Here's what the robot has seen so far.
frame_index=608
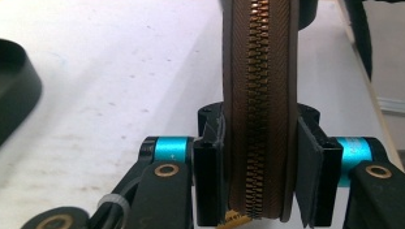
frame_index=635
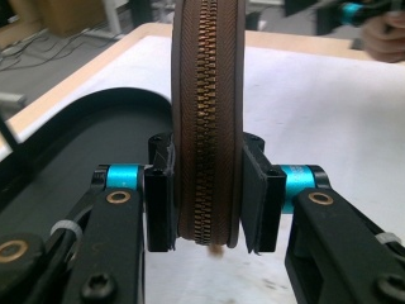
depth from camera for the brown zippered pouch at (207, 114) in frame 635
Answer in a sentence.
The camera is 3.7 in from the brown zippered pouch at (207, 114) in frame 635.
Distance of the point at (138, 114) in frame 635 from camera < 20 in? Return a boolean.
True
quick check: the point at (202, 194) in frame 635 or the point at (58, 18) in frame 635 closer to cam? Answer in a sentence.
It looks like the point at (202, 194) in frame 635 is nearer.
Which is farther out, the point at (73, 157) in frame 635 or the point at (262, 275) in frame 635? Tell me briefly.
Farther: the point at (73, 157) in frame 635
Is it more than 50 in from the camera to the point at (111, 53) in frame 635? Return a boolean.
False
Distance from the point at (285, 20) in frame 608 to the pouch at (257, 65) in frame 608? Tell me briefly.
Roughly 0.7 in in a straight line.
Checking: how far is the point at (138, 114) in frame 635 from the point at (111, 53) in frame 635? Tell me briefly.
approx 9.8 in
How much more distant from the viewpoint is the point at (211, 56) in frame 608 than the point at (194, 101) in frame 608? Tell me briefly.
By about 2.1 in.
